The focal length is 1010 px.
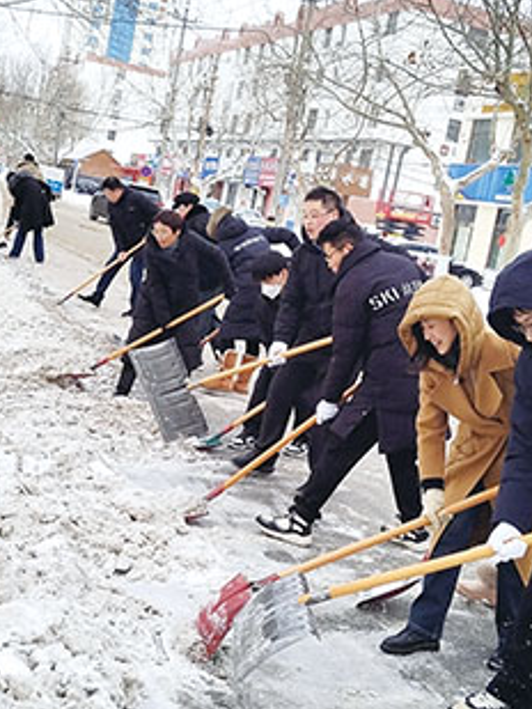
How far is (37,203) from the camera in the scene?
1601 centimetres

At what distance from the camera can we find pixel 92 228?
30.4 meters

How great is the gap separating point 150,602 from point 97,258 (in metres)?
16.0

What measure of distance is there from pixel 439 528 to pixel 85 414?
337 cm

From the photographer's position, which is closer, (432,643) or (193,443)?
(432,643)

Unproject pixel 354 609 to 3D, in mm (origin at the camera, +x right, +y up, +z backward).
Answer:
(385, -1116, -4407)

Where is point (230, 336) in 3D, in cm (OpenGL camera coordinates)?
(-30, 15, -838)

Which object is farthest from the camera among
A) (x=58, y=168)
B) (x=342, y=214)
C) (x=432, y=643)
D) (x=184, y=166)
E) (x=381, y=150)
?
(x=58, y=168)

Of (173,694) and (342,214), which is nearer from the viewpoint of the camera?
(173,694)

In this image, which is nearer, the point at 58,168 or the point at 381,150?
the point at 381,150

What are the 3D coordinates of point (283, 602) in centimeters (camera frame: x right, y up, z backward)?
(6, -87, -351)

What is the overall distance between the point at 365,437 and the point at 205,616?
1.69 m

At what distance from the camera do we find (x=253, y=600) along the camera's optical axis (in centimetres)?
365

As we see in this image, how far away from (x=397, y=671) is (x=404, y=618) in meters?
0.55

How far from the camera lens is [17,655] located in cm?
299

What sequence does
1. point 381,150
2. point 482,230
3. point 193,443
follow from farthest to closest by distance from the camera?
point 381,150 > point 482,230 > point 193,443

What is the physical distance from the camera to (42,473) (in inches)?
208

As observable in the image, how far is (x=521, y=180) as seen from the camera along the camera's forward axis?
56.7ft

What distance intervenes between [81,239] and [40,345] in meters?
15.6

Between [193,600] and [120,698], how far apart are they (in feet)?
3.65

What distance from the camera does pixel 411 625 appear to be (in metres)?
4.04

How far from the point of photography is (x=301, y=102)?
26749 millimetres

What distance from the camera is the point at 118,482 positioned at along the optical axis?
547 centimetres
